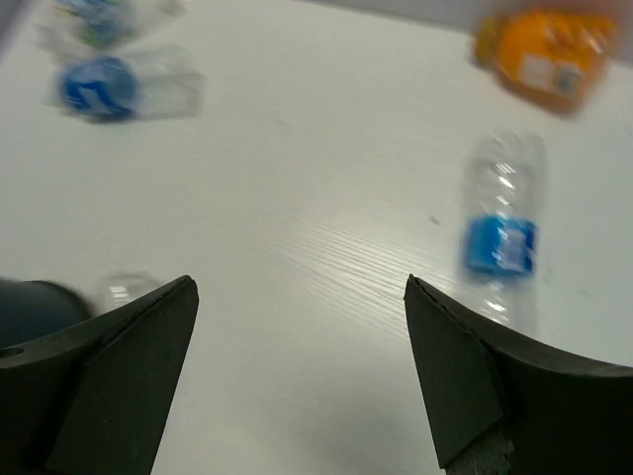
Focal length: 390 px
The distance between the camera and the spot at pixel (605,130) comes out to 0.35 meters.
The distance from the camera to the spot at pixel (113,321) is 0.10 meters.
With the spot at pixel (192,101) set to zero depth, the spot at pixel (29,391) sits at -0.40 meters.
